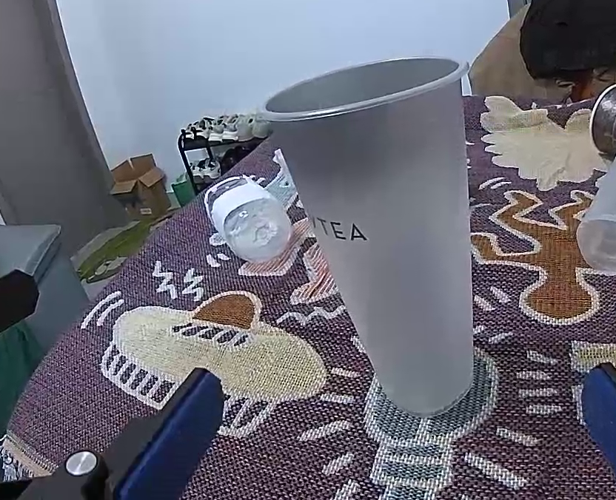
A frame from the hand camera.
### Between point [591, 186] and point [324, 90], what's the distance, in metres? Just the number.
0.336

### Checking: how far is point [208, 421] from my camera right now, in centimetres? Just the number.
11.0

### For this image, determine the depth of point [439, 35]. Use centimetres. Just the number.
166.6

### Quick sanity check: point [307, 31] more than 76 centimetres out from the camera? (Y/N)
Y.

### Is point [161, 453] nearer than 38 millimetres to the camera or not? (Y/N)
N.

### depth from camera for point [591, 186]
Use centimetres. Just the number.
39.6

